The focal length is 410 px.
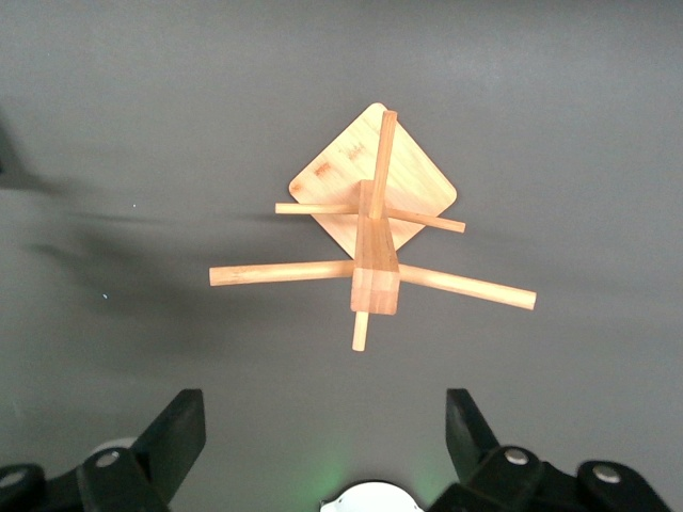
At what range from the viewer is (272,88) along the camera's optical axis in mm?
512

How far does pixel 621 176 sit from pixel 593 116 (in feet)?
0.281

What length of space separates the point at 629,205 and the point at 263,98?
0.490m

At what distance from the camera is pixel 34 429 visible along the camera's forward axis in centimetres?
68.2

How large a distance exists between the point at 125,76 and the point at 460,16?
41.8 centimetres

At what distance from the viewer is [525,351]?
0.598 metres

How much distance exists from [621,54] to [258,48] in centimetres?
43.1

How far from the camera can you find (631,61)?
0.483 m

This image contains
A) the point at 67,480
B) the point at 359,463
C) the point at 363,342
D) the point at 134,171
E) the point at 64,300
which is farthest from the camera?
the point at 359,463

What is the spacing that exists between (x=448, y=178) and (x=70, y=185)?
0.511m

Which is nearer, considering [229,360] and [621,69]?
[621,69]

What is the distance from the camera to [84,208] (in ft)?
1.872

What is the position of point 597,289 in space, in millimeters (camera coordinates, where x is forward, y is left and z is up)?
(565, -349, -44)

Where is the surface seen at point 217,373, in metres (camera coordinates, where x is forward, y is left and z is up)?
(0.635, 0.196, -0.179)

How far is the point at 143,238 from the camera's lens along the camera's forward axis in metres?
0.578

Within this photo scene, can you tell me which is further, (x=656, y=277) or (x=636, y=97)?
(x=656, y=277)

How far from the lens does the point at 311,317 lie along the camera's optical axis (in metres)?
0.599

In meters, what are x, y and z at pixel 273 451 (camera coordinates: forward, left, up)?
(0.672, 0.116, -0.318)

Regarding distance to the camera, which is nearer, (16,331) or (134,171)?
(134,171)

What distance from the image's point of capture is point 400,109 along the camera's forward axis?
511 millimetres

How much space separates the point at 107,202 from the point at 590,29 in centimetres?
64.8

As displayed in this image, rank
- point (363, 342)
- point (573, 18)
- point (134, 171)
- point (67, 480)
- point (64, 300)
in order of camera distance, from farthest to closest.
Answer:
point (64, 300), point (134, 171), point (573, 18), point (363, 342), point (67, 480)

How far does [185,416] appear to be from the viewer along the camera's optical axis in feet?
0.441
